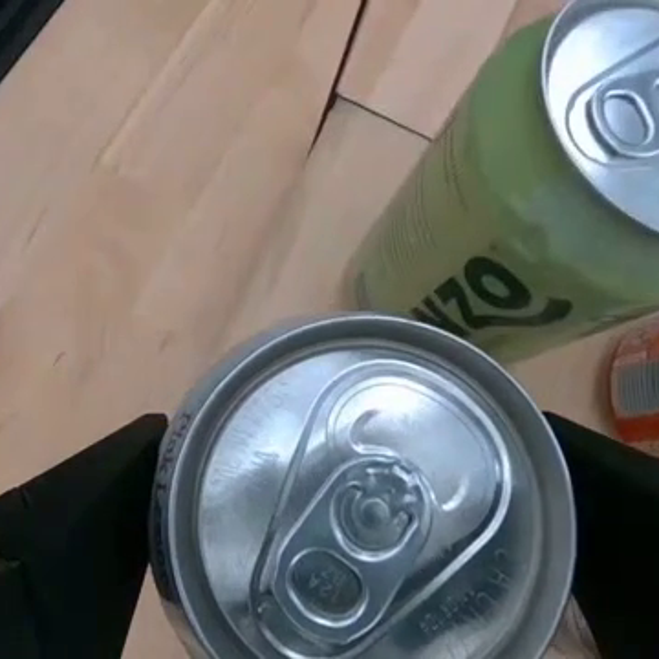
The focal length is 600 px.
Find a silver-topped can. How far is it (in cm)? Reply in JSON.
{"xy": [365, 511], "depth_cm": 8.0}
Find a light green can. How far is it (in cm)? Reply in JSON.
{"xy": [614, 167], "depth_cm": 10.0}
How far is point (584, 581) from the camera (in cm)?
8.8
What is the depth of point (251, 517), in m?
0.080
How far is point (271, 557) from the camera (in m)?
0.079
